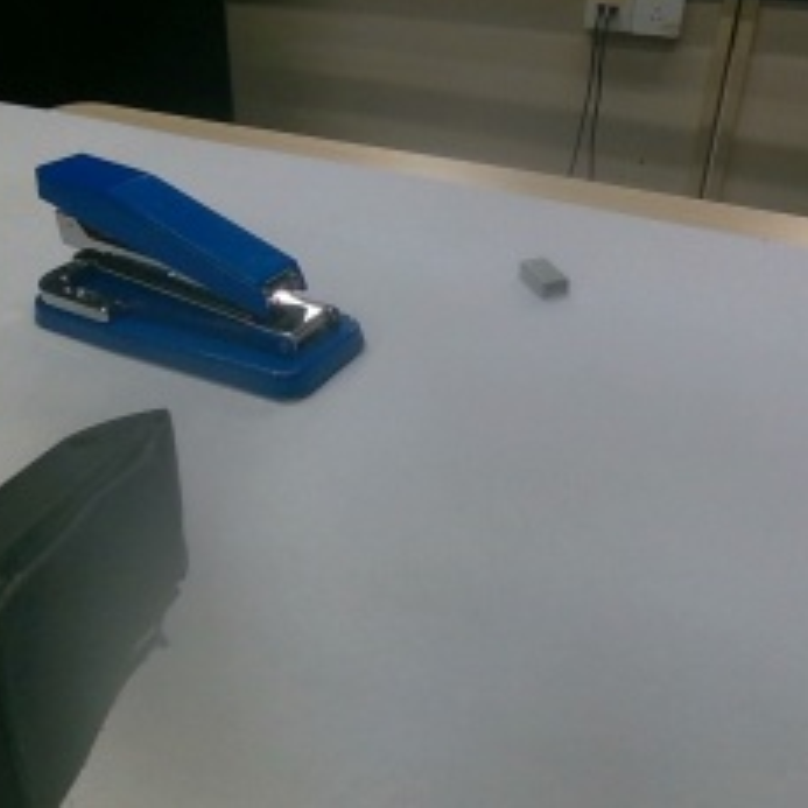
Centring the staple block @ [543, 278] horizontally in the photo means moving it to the left.
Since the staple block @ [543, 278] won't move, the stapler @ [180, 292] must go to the right in the image to meet it.
